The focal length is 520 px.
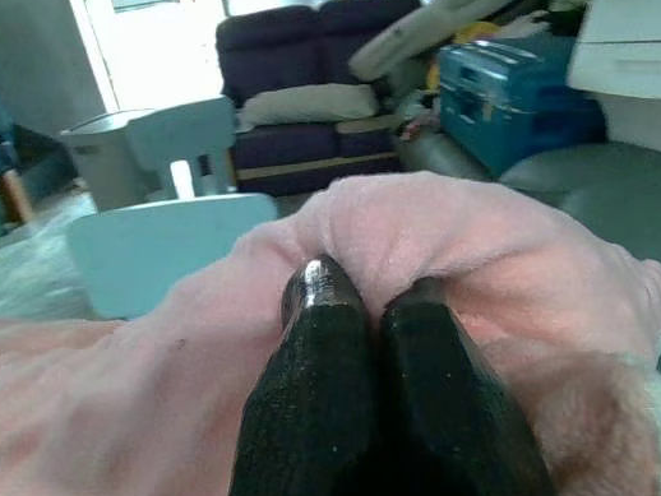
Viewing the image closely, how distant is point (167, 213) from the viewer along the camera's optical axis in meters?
0.868

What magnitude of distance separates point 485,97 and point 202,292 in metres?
1.231

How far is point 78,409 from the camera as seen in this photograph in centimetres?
12.0

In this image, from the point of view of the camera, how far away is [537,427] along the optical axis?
0.226ft

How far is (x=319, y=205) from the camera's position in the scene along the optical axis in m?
0.105

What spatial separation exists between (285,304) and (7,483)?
8.3 cm

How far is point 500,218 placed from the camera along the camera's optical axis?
10.2 cm

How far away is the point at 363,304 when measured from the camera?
0.084 meters

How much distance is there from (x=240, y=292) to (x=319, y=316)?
0.141ft

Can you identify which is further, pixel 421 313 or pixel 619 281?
pixel 619 281

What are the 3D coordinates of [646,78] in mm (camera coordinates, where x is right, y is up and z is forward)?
(526, 283, 873)

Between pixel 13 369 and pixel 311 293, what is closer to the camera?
pixel 311 293

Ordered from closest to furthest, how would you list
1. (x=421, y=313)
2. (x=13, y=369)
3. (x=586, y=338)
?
(x=421, y=313), (x=586, y=338), (x=13, y=369)

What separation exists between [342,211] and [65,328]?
149mm

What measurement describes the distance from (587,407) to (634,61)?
1.025 meters

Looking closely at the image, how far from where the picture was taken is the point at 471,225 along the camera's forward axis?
0.099 m

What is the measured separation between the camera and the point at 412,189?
0.101m

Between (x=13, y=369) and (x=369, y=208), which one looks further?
(x=13, y=369)

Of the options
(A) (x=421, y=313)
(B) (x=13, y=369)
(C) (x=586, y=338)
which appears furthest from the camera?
(B) (x=13, y=369)

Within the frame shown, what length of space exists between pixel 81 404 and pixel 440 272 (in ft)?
0.291

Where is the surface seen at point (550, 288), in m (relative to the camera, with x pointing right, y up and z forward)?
(0.042, -0.008, 0.100)

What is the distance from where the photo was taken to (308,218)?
0.351ft

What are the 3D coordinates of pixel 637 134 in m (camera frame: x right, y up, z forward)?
(0.577, 0.214, 0.986)
